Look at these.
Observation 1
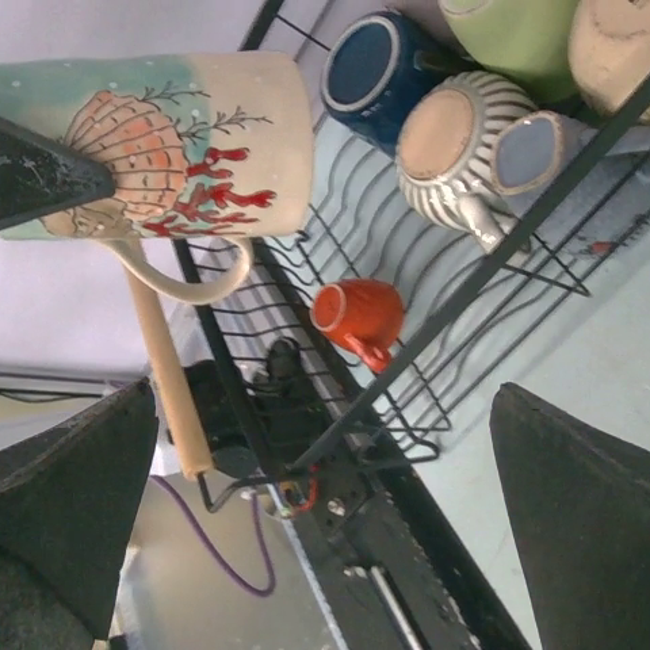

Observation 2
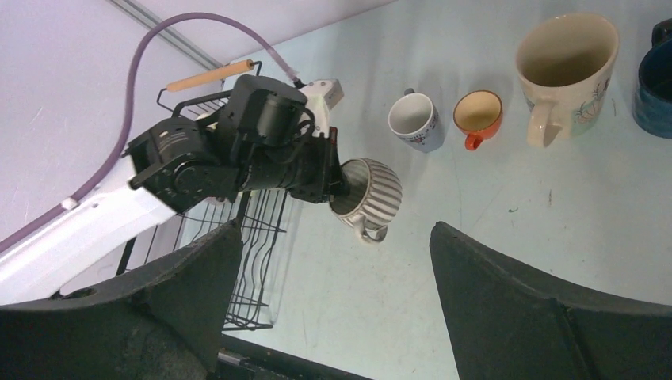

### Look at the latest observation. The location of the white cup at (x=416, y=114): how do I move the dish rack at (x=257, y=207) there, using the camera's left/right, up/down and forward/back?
29.2 cm right; 15.3 cm up; 20.2 cm back

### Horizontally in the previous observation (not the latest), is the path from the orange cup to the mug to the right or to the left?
left

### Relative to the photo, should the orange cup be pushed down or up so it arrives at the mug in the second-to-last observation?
up

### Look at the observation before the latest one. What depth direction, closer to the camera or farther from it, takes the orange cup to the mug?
closer

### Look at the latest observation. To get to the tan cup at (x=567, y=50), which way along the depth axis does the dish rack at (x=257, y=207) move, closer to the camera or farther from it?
closer

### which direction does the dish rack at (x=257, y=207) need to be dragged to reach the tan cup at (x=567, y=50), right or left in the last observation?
right

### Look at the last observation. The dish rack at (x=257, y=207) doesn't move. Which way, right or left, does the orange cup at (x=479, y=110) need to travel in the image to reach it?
left

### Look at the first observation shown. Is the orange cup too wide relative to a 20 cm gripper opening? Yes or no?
no

